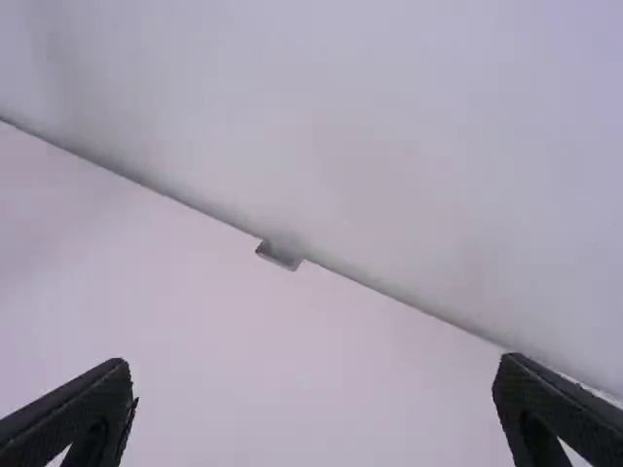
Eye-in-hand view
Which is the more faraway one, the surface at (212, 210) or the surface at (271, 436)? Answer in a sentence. The surface at (212, 210) is further.
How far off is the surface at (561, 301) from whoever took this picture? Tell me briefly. Approximately 45.0 centimeters.
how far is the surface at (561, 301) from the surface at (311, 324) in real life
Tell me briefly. Roughly 29.9 centimeters.
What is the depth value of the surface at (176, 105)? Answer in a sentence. The camera is 51.3 centimeters from the surface at (176, 105).
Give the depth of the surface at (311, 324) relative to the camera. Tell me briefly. About 47.1 centimeters.
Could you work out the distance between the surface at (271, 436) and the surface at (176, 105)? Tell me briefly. Approximately 42.4 centimeters.
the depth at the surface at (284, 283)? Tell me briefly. Roughly 51.0 centimeters.
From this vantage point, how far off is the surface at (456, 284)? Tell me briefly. 49.8 centimeters.
